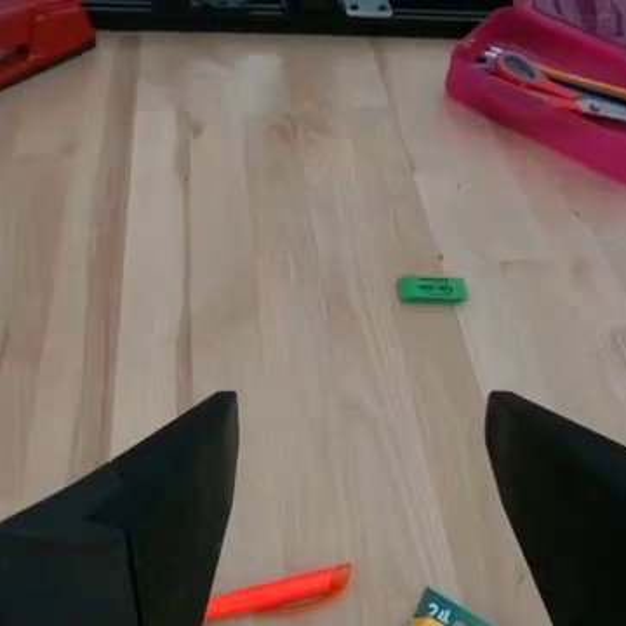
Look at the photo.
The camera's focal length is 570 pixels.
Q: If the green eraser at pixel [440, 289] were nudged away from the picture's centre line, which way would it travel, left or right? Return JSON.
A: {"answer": "right"}
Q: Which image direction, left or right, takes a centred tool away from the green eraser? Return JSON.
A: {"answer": "left"}
